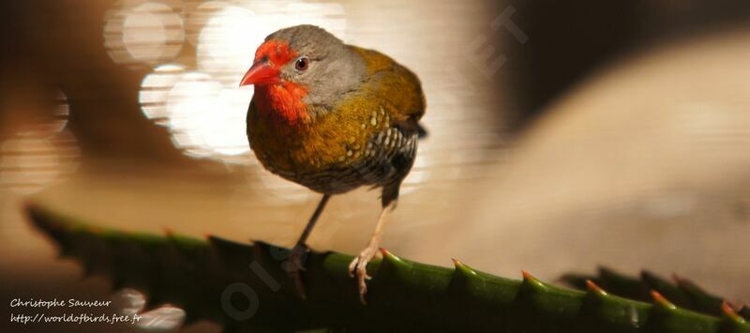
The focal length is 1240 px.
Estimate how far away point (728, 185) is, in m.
0.467
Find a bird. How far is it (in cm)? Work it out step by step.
Location: (334, 126)
Opposite edges: (302, 26), (364, 302)
Size in pixels = √((364 - 302)² + (302 - 26)²) = 283 px
Physical size ≈ 8.0 cm
Depth = focal length × physical size / size in pixels = 1240 × 8.0 / 283 = 35.1 cm
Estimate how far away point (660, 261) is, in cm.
45.3
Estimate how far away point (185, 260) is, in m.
0.326
